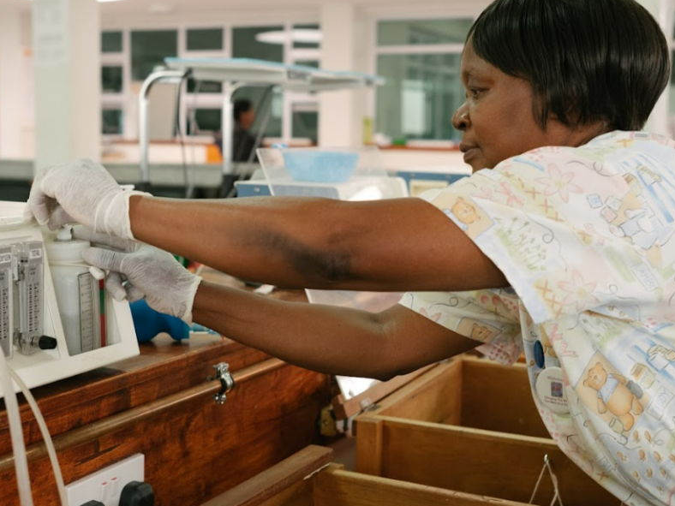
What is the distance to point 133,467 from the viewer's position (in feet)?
3.56

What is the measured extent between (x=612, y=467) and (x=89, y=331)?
0.62 m

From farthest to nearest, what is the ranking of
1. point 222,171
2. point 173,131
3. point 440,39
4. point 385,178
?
1. point 440,39
2. point 173,131
3. point 222,171
4. point 385,178

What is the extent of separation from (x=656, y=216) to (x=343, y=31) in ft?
30.5

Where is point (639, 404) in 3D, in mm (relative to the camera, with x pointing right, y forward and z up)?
(324, 957, -163)

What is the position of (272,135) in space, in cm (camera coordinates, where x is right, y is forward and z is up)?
(-81, 1117, 147)

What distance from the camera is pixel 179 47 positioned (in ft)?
37.7

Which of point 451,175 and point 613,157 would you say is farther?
point 451,175

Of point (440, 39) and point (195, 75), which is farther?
point (440, 39)

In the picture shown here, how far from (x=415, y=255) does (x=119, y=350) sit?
0.41 meters

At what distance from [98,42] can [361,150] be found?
3295mm

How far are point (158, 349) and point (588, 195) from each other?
2.04 ft

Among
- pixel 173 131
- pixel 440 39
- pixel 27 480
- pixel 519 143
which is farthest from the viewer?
pixel 440 39

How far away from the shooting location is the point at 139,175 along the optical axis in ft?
16.5

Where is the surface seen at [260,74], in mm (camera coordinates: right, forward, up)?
(-283, 3293, 660)

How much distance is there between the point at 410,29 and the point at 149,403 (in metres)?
9.93

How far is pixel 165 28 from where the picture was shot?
11455 mm

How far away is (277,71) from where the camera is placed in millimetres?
3270

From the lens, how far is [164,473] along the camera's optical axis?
3.82ft

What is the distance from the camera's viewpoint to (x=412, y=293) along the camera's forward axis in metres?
1.20

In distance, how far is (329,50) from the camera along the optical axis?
9918 millimetres

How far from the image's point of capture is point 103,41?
12008 mm
